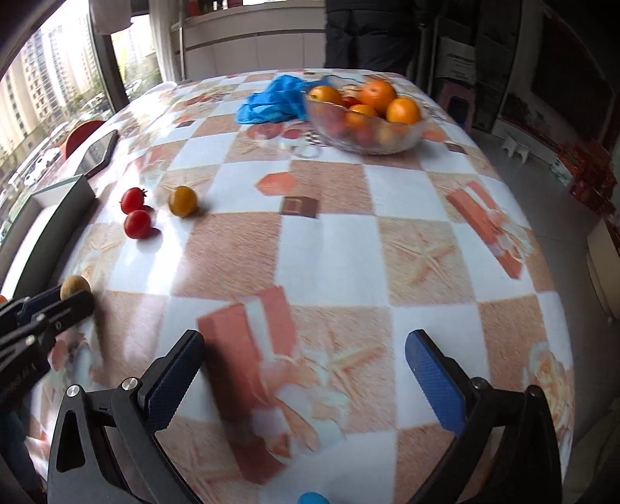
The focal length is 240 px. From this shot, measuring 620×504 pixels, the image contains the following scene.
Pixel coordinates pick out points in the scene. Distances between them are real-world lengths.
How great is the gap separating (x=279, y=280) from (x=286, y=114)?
0.708ft

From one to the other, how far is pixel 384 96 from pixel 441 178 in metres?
0.096

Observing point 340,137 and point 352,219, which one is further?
point 340,137

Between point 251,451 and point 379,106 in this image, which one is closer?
point 251,451

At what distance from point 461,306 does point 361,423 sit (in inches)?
3.51

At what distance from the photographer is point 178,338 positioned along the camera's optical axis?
11.3cm

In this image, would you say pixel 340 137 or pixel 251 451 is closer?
pixel 251 451

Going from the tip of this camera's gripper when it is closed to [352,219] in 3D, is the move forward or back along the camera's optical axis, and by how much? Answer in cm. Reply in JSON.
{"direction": "forward", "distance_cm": 2.7}

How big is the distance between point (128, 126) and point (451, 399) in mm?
571

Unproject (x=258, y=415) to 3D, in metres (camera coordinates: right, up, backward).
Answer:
(-0.021, -0.071, -0.094)

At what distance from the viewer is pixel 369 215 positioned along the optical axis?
0.521 feet

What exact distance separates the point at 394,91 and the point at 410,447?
0.279 metres

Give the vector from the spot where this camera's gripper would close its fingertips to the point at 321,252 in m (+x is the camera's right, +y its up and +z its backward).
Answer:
(0.009, 0.044, -0.013)

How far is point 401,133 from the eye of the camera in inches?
6.54

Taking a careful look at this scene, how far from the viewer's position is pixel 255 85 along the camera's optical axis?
35.5 centimetres

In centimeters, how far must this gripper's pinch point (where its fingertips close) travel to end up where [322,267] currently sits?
3.7

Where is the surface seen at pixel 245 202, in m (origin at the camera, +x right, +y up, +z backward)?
(-0.043, 0.045, -0.166)

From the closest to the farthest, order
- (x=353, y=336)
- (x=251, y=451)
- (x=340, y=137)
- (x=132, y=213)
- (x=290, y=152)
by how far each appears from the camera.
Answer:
(x=251, y=451) → (x=353, y=336) → (x=132, y=213) → (x=340, y=137) → (x=290, y=152)

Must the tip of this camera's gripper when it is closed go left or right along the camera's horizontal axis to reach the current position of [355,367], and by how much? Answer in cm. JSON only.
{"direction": "right", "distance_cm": 2.4}

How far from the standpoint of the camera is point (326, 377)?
10.5 cm

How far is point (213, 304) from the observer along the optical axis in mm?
124

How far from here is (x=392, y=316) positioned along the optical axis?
0.395 feet

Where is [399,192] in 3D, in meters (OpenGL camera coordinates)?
(0.076, 0.058, -0.173)

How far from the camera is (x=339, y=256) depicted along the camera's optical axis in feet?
0.463

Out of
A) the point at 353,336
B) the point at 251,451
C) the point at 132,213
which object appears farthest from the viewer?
the point at 132,213

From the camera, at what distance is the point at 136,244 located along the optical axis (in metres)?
0.150

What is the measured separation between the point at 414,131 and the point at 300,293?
0.554ft
